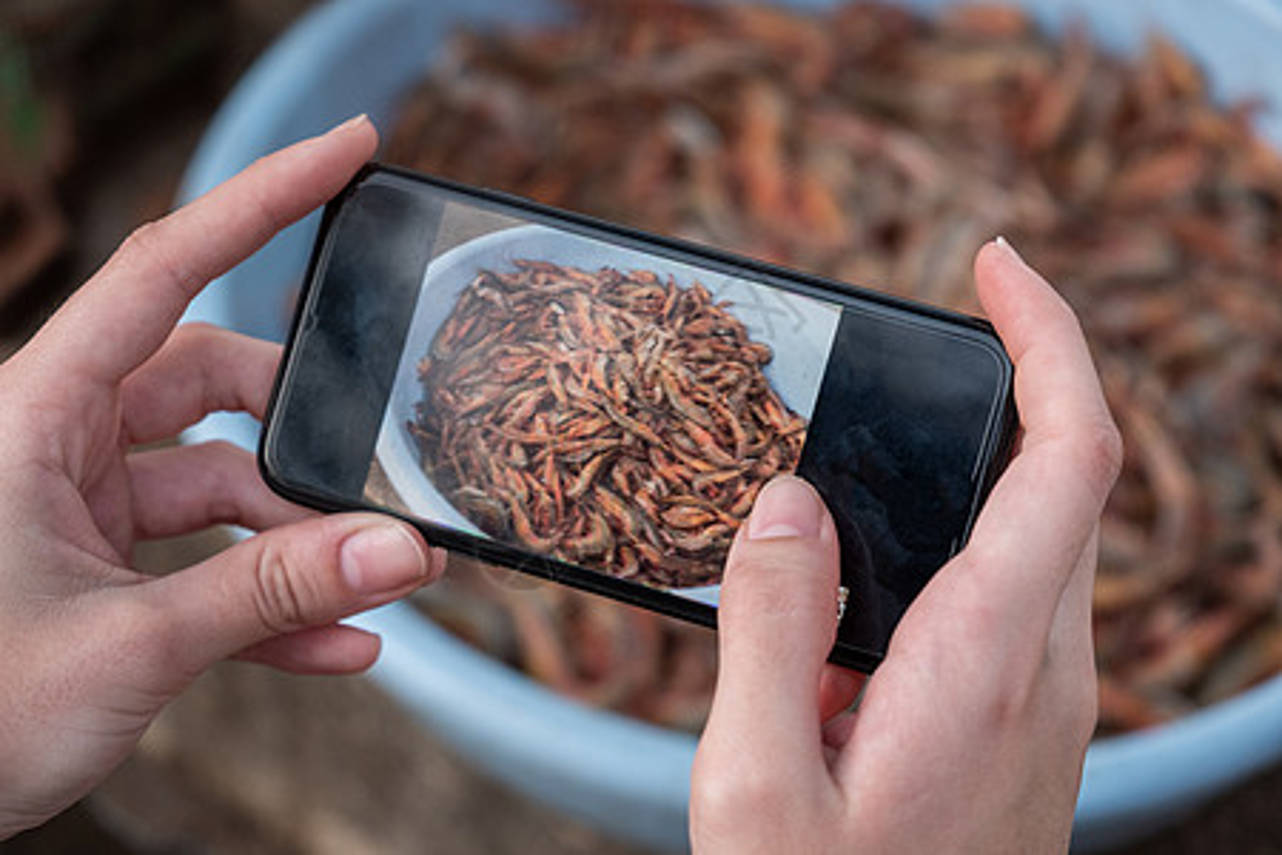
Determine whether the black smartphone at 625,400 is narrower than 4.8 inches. yes
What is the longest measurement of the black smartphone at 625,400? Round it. End to end, the black smartphone at 625,400 spans about 5 inches.
